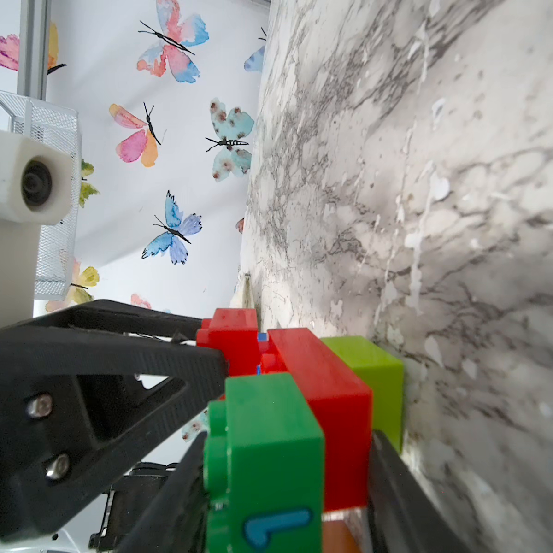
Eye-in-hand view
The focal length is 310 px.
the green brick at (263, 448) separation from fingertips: 39 mm
